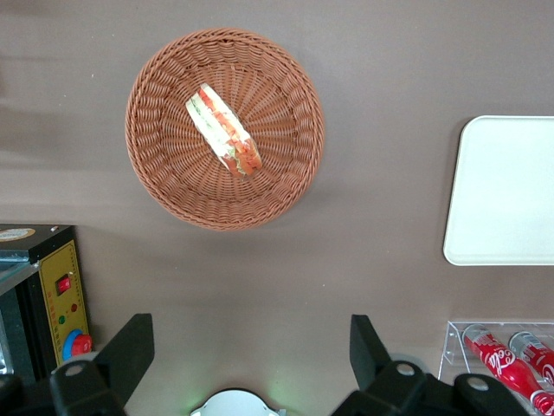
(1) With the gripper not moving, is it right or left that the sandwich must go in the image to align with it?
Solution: Right
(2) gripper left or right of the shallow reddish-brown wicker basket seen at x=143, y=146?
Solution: Right
